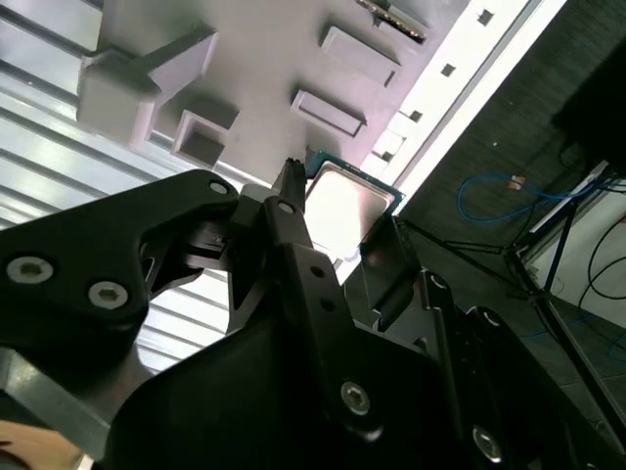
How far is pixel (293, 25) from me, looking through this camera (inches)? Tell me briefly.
In this image, the depth of pixel (293, 25) is roughly 10.5in.
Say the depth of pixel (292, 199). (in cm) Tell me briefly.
Along the camera's viewing axis, pixel (292, 199) is 12.1cm out.
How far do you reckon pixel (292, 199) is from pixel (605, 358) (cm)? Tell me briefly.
Going straight from pixel (292, 199) to pixel (605, 358) covers 203.6cm.
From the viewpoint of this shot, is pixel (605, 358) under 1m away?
No.
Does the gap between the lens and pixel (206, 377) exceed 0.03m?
Yes.
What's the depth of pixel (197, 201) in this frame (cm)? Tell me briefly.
The distance from the camera to pixel (197, 201) is 9.8cm.
